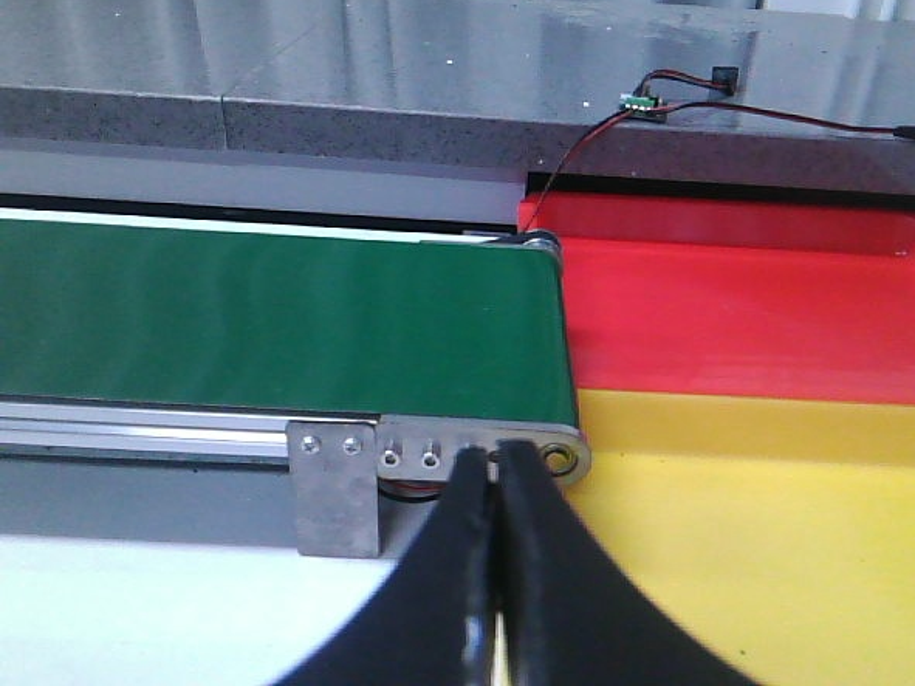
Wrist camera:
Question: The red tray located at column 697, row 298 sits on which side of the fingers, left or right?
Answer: right

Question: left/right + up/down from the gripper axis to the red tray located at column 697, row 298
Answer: right: 13.5 cm and down: 11.2 cm

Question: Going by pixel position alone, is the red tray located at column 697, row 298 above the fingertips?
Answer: yes

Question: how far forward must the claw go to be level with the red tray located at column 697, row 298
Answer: ~38.8 cm

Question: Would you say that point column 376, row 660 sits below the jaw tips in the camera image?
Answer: yes

